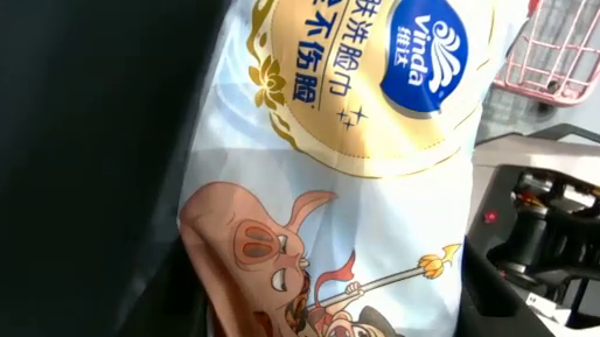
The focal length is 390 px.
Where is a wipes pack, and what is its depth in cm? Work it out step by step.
Pixel: (327, 192)
Edges: (189, 161), (465, 224)
Size in pixels = √((465 - 189)² + (224 - 161)²) = 283 px
Real size ≈ 7.0 cm
Distance = focal length · real size / size in pixels = 390 · 7.0 / 283 = 9.6 cm
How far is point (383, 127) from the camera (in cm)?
8.7
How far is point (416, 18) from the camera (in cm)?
8.4
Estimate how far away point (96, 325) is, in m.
0.24
